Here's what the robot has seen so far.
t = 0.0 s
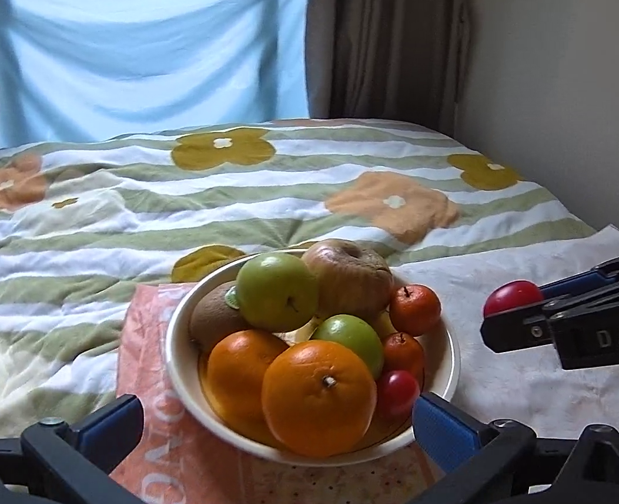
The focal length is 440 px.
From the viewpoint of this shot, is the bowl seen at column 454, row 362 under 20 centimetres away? No.
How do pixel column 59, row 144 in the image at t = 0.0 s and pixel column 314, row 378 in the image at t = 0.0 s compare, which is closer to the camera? Pixel column 314, row 378 in the image at t = 0.0 s.
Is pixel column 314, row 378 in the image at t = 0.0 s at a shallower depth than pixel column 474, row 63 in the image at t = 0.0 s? Yes.
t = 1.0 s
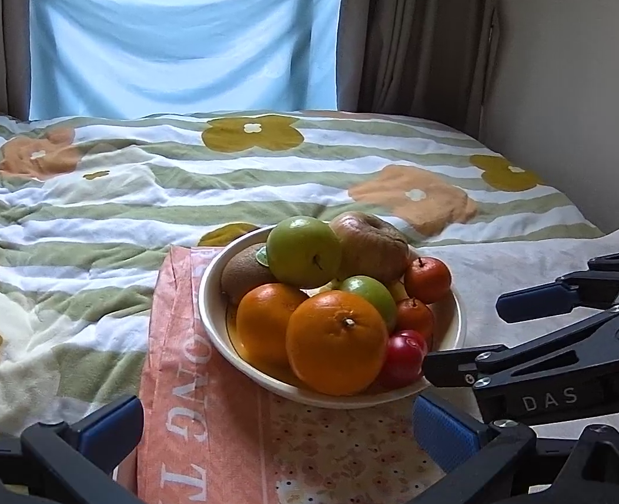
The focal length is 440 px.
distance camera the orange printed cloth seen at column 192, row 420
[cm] 25.3 centimetres.
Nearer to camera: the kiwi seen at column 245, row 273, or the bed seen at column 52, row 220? The kiwi.
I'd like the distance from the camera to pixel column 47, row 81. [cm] 130.1 centimetres.
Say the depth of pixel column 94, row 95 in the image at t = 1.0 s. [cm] 138.5 centimetres.
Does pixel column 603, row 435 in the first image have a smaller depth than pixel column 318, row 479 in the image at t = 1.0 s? Yes.
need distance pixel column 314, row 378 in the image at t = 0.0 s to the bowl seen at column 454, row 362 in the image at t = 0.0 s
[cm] 12.1 centimetres.
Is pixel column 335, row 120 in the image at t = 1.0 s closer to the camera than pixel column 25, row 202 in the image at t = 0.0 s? No.
